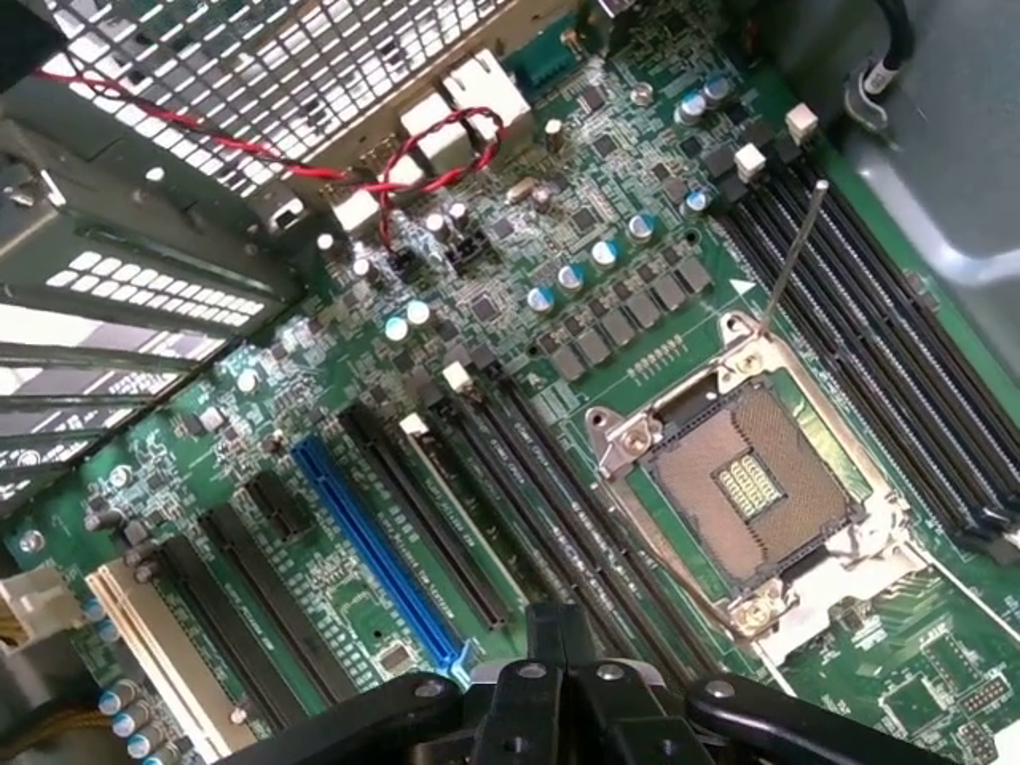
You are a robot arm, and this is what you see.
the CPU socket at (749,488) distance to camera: 21.3 cm
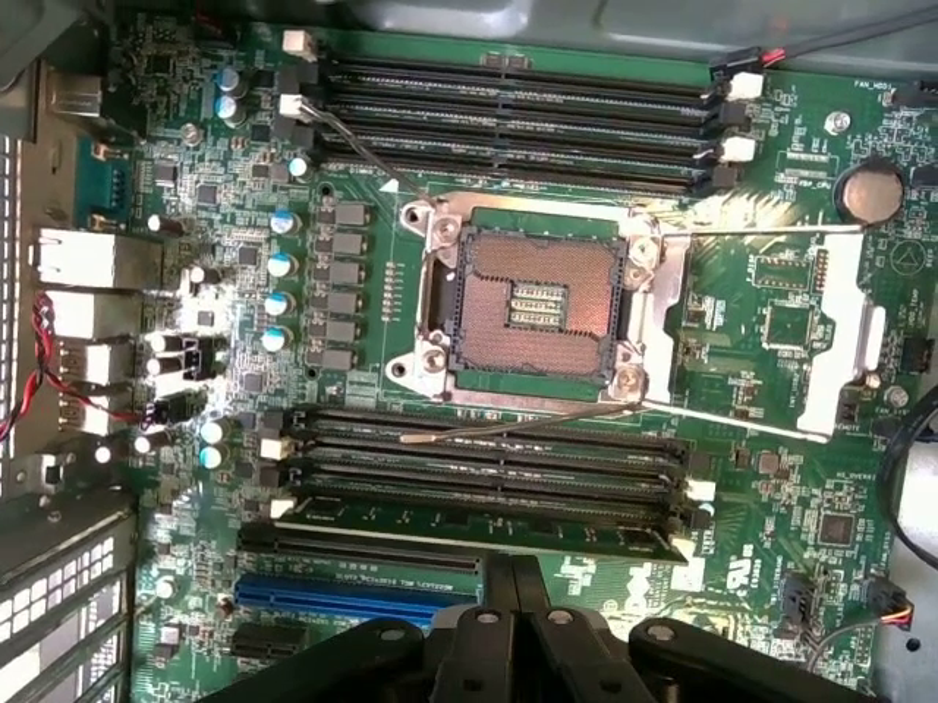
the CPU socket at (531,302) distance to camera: 20.9 cm
